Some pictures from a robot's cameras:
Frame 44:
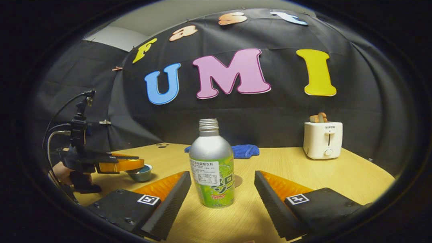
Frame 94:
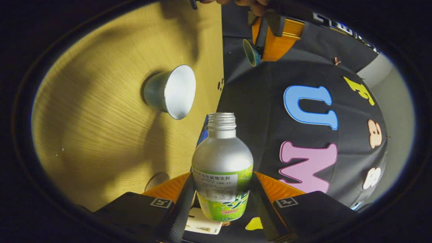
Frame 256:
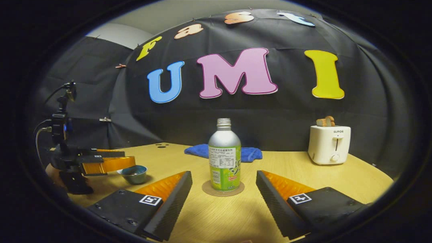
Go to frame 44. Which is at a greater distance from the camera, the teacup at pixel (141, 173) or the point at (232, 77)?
The point at (232, 77)
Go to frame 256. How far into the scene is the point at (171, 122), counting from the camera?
Approx. 689 millimeters
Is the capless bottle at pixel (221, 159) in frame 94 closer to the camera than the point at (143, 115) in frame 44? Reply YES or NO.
YES
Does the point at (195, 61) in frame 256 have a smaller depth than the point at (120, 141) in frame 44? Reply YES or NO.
YES
